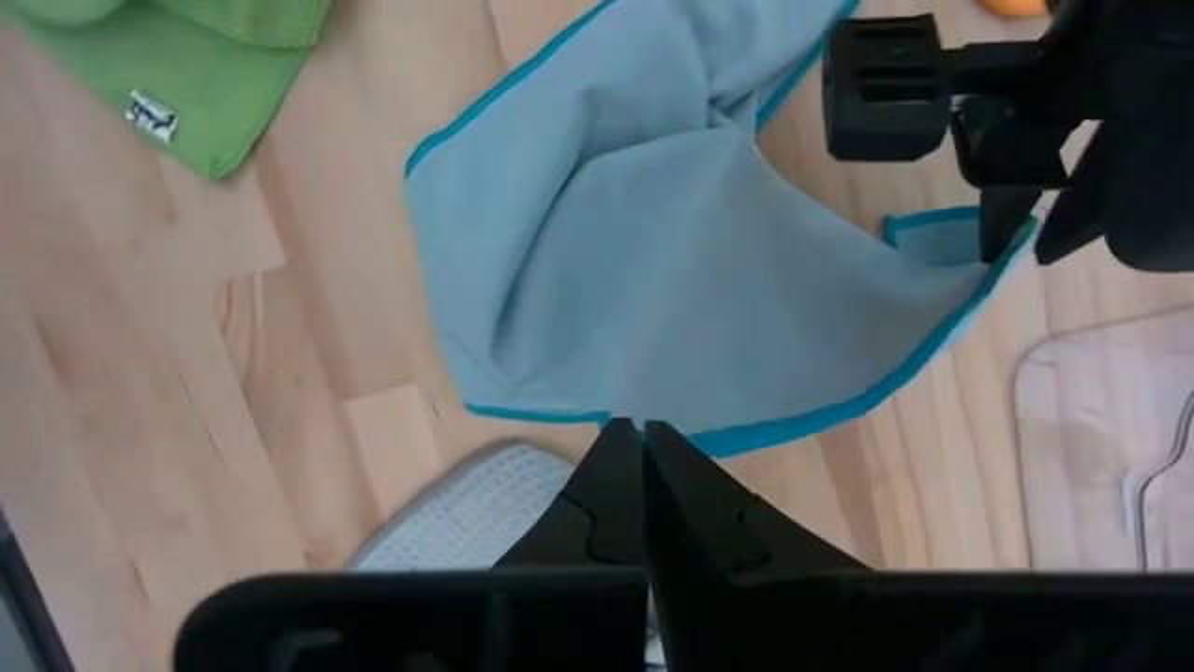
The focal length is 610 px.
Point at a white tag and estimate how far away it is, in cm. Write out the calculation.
Pixel: (146, 112)
Edges: (130, 105), (175, 129)
Size in pixels = sqrt((175 - 130)**2 + (129 - 105)**2) = 51 px
Actual size ~ 2.4 cm
Distance = focal length * actual size / size in pixels = 610 * 2.4 / 51 = 28.7 cm
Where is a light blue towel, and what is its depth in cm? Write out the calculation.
Pixel: (657, 290)
Edges: (541, 51), (835, 423)
Size in pixels = sqrt((835 - 541)**2 + (423 - 51)**2) = 474 px
Actual size ~ 25.6 cm
Distance = focal length * actual size / size in pixels = 610 * 25.6 / 474 = 32.9 cm
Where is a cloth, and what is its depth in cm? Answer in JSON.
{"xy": [189, 62], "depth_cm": 29.5}
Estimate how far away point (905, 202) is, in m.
0.326
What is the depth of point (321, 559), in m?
0.339
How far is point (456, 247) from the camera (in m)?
0.314
